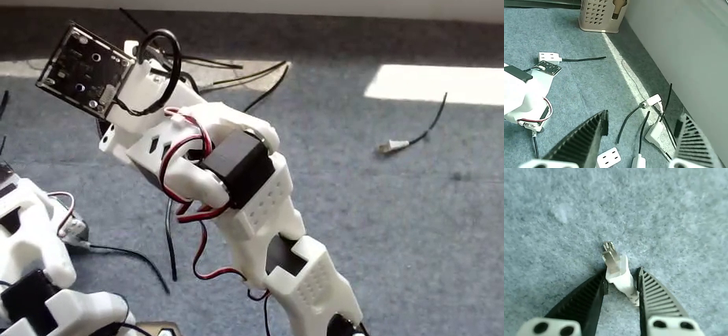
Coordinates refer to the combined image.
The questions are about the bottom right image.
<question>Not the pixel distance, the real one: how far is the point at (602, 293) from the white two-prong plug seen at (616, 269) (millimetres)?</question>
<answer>25 mm</answer>
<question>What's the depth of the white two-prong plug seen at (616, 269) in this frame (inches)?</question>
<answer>4.1 in</answer>
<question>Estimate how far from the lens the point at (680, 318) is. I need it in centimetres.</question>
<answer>7.4 cm</answer>
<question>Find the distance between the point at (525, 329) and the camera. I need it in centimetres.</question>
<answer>6.8 cm</answer>
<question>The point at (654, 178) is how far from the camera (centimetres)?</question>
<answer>9.7 cm</answer>
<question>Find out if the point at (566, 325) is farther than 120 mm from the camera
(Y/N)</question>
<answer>N</answer>
